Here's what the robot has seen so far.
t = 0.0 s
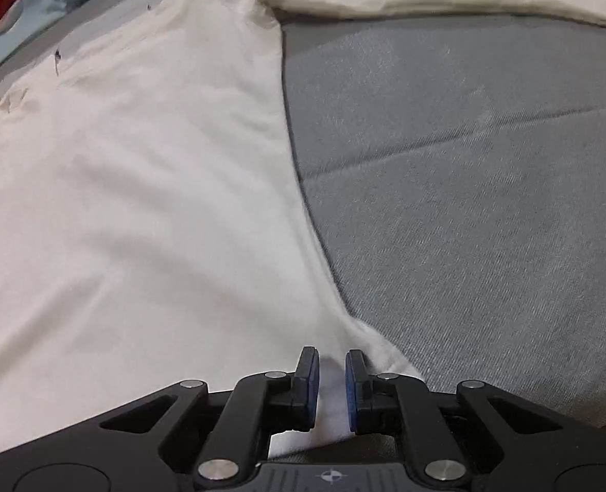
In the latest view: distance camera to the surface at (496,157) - 0.207 metres
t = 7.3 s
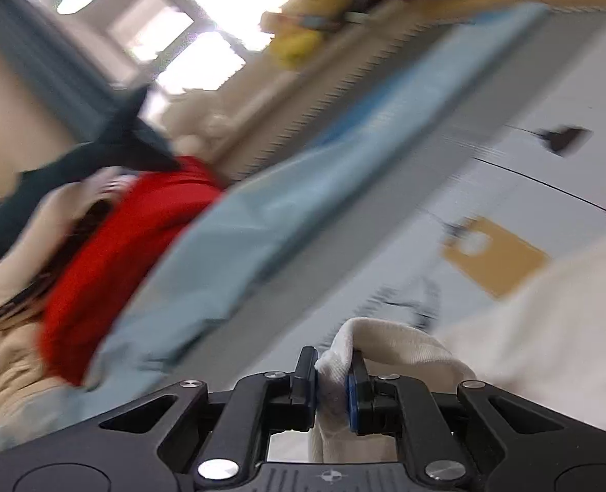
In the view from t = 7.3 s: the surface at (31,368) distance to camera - 0.798 metres
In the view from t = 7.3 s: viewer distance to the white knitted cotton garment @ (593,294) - 0.234 metres
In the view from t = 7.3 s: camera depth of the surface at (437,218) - 0.437 metres
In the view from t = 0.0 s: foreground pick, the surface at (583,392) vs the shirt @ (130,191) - the surface at (583,392)
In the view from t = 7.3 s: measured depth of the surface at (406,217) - 0.485 metres
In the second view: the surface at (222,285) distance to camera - 0.666 metres
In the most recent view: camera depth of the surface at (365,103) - 0.867 metres
